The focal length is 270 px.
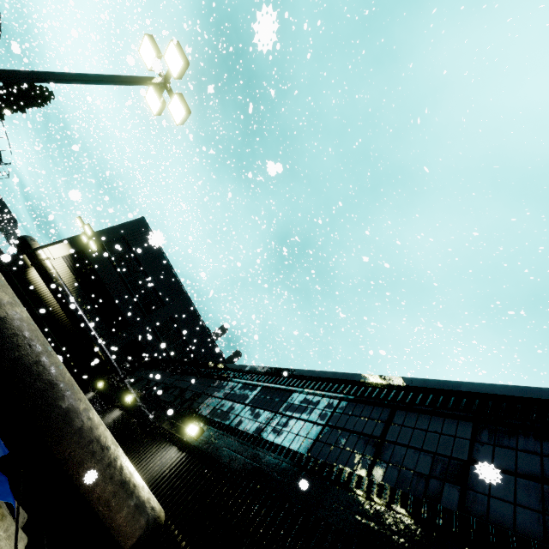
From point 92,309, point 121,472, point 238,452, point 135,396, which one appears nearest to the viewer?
point 121,472

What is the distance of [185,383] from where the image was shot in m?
10.8

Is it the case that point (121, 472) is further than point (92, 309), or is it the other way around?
point (92, 309)

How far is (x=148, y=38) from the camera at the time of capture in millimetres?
8164

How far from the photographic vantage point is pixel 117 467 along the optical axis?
4562 mm

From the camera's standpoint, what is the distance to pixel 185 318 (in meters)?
25.6

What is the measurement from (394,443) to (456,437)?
35.7 inches

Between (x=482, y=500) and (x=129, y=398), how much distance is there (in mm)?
11723

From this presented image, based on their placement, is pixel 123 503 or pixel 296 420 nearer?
pixel 123 503

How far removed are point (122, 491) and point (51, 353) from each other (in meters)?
2.52

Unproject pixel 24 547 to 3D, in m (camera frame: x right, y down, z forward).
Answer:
(-5.50, 6.01, 6.04)

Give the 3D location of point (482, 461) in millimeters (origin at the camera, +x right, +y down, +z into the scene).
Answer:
(2735, 2465, 3609)

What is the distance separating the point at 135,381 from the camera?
1422 cm

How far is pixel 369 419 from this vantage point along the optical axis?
5074 mm

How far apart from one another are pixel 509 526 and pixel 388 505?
122 cm

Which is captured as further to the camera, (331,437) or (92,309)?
(92,309)

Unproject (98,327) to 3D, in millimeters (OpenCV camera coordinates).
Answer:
(-13466, 4030, 20969)

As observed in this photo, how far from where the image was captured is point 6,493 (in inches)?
227

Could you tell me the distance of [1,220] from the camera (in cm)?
6391

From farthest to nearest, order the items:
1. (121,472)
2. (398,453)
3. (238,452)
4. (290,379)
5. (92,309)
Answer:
(92,309) → (290,379) → (238,452) → (121,472) → (398,453)

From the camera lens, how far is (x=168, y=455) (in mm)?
6715

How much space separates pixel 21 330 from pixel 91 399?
13082mm

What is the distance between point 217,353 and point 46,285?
14.7 m
